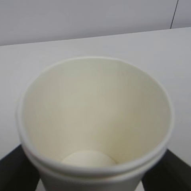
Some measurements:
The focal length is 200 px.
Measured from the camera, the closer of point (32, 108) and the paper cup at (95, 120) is point (32, 108).
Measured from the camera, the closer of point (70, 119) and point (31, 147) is point (31, 147).
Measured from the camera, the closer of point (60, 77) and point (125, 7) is point (60, 77).
